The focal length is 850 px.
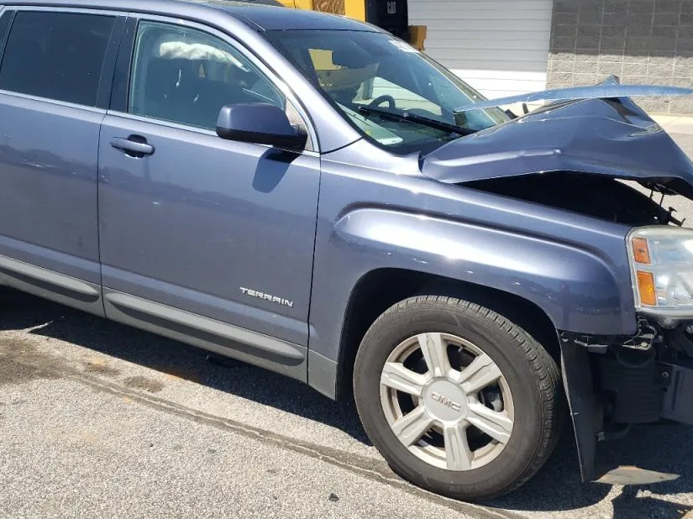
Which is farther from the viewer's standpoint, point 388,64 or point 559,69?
point 559,69

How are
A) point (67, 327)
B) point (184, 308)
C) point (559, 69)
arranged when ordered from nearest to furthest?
point (184, 308) → point (67, 327) → point (559, 69)

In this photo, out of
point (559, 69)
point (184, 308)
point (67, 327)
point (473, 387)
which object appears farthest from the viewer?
point (559, 69)

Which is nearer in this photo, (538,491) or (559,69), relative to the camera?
(538,491)

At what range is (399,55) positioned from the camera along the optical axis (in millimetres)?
4374

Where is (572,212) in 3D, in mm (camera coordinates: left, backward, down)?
(-794, -2998, -165)

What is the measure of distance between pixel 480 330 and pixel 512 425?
0.36 m

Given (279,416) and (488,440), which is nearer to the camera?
(488,440)

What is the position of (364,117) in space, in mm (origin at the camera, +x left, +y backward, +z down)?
(-77, -3564, -602)

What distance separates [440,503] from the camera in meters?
3.23

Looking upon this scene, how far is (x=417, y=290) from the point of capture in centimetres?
333

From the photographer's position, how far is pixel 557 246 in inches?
115

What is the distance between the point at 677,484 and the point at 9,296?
12.8 ft

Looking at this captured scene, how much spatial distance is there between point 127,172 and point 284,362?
112 cm

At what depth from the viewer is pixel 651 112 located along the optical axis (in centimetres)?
1777

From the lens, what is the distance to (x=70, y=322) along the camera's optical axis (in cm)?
500

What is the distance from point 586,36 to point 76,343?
15426 mm

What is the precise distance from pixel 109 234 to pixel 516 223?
193 centimetres

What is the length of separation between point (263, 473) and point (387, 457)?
0.50 m

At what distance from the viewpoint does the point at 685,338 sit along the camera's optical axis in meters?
3.02

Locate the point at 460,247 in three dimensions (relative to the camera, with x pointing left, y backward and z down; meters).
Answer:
(-0.41, -3.05, -0.04)

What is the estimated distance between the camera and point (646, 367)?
2.97 m

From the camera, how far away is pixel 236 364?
14.5ft
